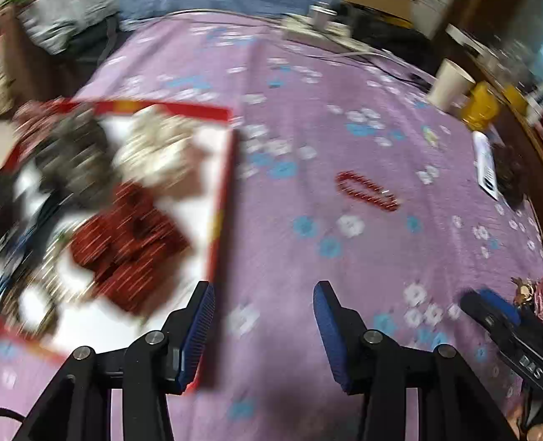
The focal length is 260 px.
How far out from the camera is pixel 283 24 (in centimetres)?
41.4

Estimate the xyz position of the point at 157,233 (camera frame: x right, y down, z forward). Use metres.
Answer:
(-0.082, 0.010, 0.172)

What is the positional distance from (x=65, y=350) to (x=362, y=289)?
26.4 cm

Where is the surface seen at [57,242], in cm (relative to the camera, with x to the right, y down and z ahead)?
(-18.9, 1.9, 16.9)

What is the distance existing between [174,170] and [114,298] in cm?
11.0

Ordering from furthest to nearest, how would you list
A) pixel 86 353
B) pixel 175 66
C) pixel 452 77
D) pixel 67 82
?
pixel 67 82 → pixel 452 77 → pixel 175 66 → pixel 86 353

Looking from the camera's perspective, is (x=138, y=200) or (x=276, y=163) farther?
(x=276, y=163)

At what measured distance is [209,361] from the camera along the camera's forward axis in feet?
0.556

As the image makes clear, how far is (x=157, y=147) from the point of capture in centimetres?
20.3

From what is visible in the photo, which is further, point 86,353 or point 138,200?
point 138,200

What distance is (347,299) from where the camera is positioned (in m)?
0.213

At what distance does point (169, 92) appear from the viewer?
294 mm

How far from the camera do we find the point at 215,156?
0.251 metres

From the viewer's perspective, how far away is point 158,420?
43 mm

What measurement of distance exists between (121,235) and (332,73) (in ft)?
1.335

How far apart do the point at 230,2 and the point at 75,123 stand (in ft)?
4.716

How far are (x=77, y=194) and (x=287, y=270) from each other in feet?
0.621

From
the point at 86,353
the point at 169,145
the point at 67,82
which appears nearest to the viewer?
the point at 86,353

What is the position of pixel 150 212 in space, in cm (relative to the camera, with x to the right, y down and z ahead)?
(-8.9, -0.6, 17.5)

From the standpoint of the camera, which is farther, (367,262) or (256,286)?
(367,262)

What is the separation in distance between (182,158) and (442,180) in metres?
0.345

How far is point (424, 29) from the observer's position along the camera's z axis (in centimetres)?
105.6

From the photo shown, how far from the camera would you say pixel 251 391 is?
164 millimetres
